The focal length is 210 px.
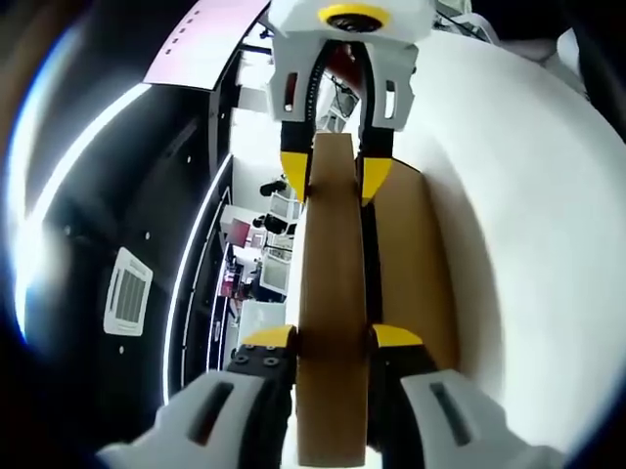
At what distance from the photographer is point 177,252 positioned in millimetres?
3137

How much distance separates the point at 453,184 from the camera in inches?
7.85

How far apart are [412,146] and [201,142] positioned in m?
4.399

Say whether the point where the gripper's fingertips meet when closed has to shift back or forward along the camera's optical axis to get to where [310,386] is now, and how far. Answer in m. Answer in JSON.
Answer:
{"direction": "back", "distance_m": 0.033}

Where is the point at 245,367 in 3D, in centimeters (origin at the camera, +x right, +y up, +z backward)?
(-3.3, -5.3, -6.7)

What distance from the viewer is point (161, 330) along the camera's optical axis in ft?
7.936

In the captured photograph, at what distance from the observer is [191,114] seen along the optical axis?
261.9 cm

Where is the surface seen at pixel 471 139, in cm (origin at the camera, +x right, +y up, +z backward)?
(16.5, 11.1, -17.3)

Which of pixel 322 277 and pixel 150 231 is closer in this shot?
pixel 322 277

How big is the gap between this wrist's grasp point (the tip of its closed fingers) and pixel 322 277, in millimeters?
25

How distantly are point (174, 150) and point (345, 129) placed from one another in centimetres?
330.2

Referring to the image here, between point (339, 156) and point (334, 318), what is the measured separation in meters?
0.146

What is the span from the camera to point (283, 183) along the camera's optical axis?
3401 mm

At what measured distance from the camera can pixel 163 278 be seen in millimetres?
2667

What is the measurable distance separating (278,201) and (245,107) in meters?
3.194

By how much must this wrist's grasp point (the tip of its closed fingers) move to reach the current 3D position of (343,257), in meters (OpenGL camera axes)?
(0.014, 0.037, -0.011)

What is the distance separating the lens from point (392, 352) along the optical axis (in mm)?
77

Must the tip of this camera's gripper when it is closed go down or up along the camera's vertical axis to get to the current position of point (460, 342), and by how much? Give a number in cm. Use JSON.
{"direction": "down", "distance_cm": 4.8}

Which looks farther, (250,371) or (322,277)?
(322,277)

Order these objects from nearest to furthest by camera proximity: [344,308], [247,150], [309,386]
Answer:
[309,386], [344,308], [247,150]

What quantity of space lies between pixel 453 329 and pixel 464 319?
1.5cm

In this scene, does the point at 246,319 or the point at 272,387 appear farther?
the point at 246,319

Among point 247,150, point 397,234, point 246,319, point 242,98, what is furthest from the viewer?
point 247,150

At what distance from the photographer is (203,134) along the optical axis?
3327 millimetres

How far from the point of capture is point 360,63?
4.18 inches

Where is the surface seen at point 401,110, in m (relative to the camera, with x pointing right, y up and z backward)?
(0.052, 0.087, -0.118)

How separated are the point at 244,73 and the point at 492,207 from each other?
18.630 ft
